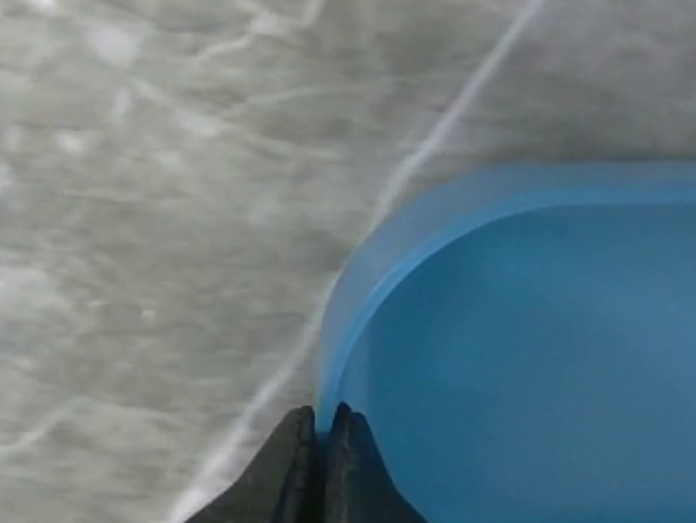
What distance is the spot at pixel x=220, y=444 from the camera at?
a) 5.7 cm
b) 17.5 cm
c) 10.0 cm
b
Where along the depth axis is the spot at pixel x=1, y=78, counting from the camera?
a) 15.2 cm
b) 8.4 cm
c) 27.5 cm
a
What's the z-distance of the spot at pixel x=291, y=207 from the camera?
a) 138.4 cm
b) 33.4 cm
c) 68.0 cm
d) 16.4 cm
d
